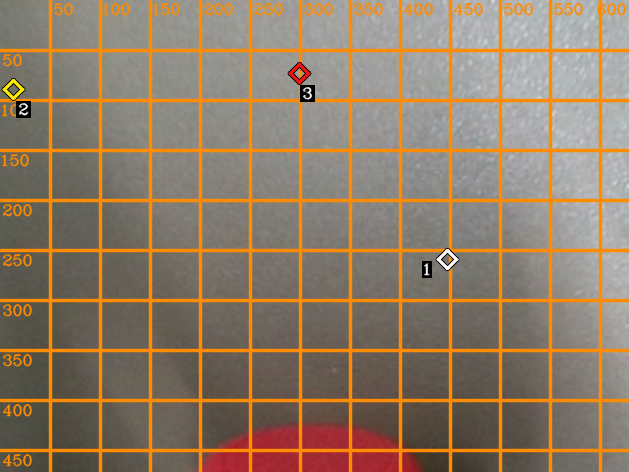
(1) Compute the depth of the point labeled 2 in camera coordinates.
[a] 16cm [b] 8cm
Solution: a
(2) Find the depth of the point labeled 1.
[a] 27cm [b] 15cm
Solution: b
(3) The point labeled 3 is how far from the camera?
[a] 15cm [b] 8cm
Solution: a
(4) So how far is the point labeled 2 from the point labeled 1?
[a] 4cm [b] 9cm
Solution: b
